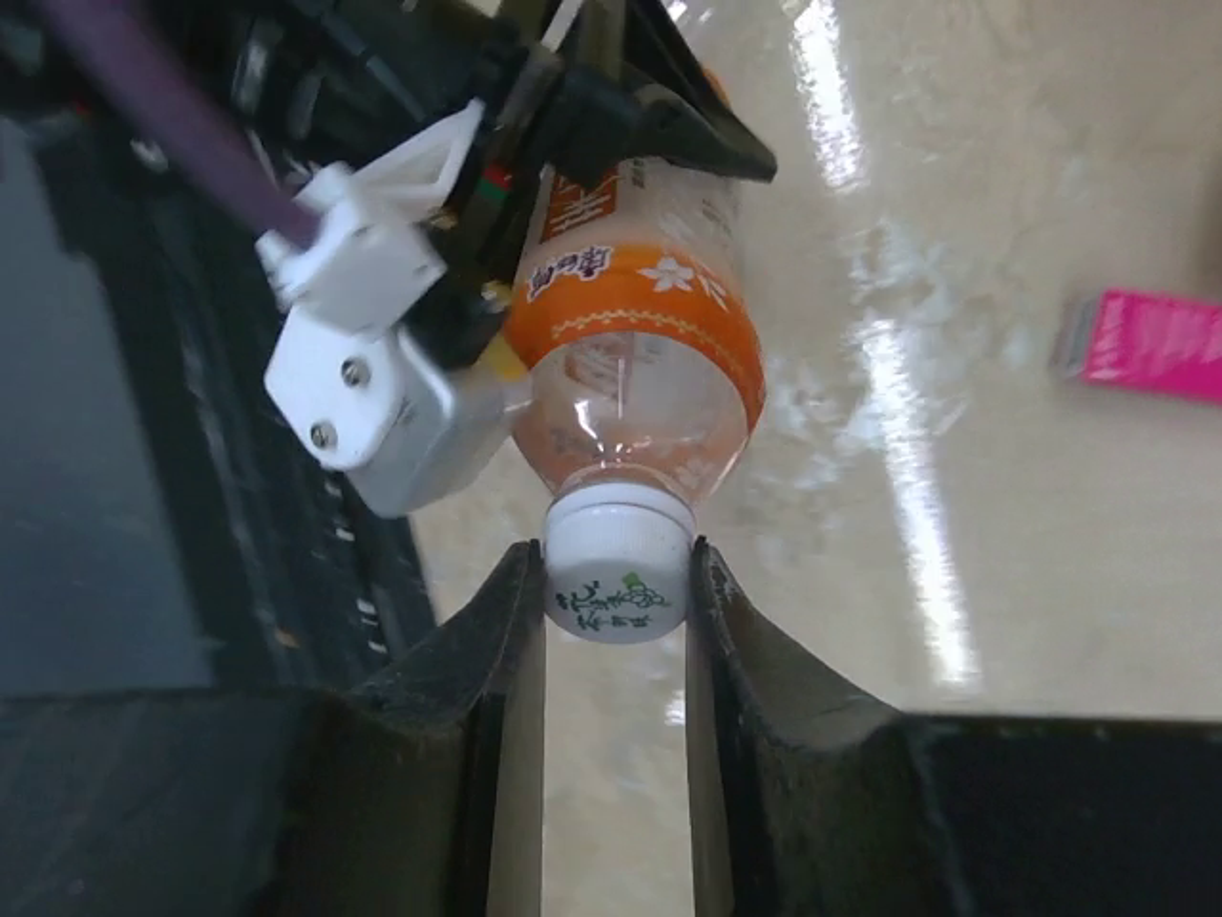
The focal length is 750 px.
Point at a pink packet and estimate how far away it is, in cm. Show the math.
Position in the image: (1131, 339)
Endpoints: (1136, 388), (1151, 292)
Apparent span = sqrt((1151 - 1136)^2 + (388 - 292)^2) = 97 px
Actual span ≈ 3.7 cm
Distance = focal length * actual span / apparent span = 750 * 3.7 / 97 = 28.6 cm
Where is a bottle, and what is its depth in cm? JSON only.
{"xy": [631, 325], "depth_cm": 16.0}
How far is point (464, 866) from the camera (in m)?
0.066
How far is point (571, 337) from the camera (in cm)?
16.2
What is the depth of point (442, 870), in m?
0.062
